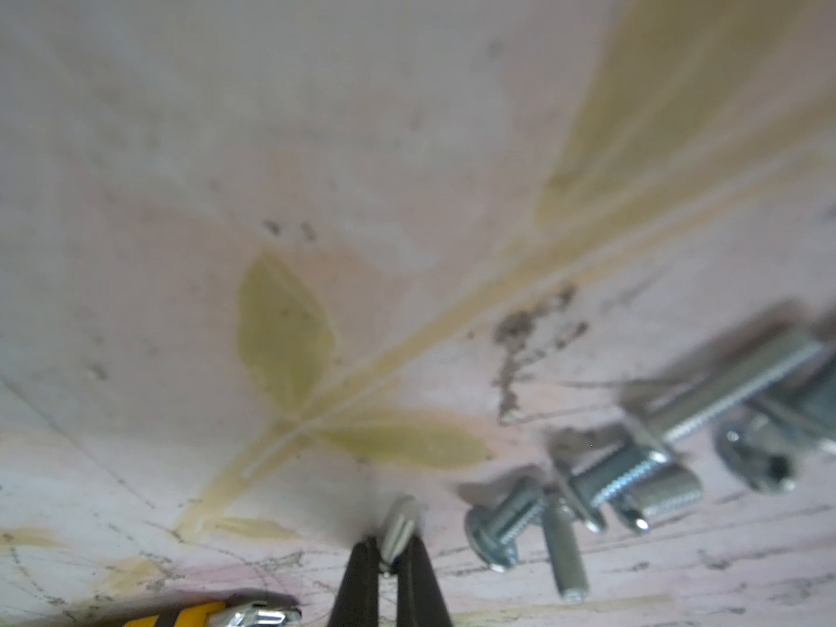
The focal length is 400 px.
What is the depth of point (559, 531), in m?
0.07
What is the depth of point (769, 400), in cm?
5.4
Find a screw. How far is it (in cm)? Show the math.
Location: (493, 528)
Edge pixels: (472, 549), (546, 506)
Span in pixels = sqrt((546 - 472)^2 + (549 - 506)^2) = 86 px
Physical span ≈ 1.6 cm
Distance = focal length * physical span / span in pixels = 400 * 1.6 / 86 = 7.4 cm
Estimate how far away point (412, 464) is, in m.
0.07
